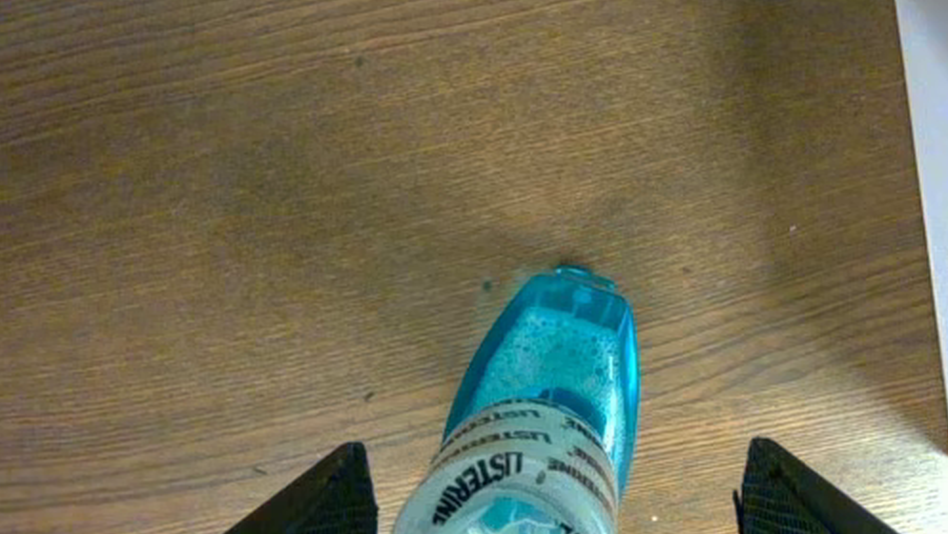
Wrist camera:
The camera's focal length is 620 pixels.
Question: Which direction and how far sideways to align the fingertips with the bottle located at [504, 531]?
Answer: Left: 0.6 cm.

